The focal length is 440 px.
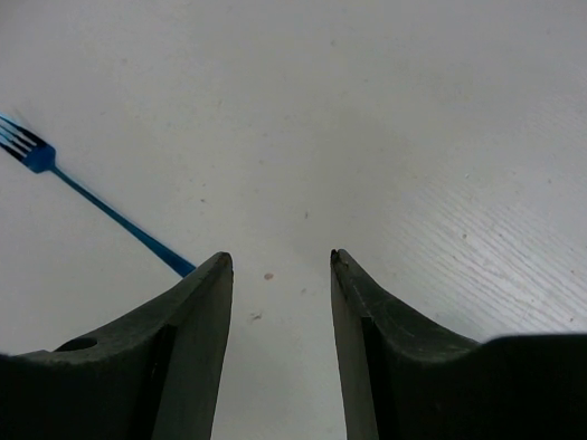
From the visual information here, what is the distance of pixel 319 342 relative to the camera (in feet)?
0.903

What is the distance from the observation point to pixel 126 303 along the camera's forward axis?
0.982ft

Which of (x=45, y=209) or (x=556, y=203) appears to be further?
(x=45, y=209)

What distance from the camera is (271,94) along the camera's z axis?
0.314 metres

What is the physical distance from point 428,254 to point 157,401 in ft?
0.760

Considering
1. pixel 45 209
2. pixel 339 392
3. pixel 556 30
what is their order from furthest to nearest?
pixel 45 209, pixel 556 30, pixel 339 392

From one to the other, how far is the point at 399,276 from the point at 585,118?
15.7 cm

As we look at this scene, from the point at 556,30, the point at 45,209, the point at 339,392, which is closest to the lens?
the point at 339,392

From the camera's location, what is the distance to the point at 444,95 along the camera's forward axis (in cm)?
29.4

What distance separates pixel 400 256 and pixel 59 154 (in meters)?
0.260

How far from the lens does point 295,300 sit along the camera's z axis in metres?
0.283

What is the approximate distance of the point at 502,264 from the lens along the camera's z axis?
0.877 feet

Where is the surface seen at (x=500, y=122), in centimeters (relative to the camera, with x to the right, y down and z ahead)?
(13.5, -6.4, 28.5)

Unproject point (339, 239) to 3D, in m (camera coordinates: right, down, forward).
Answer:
(0.030, 0.012, 0.286)

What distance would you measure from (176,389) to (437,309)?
21.9 centimetres

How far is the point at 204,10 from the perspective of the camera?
33.8cm

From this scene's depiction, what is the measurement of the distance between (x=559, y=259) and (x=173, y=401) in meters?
0.258

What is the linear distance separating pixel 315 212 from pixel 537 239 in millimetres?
137

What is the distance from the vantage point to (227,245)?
297 millimetres

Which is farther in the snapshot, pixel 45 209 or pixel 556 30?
pixel 45 209

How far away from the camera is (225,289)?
0.132 meters

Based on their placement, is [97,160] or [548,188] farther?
[97,160]

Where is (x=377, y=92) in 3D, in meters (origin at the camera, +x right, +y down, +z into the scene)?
(0.058, -0.088, 0.302)
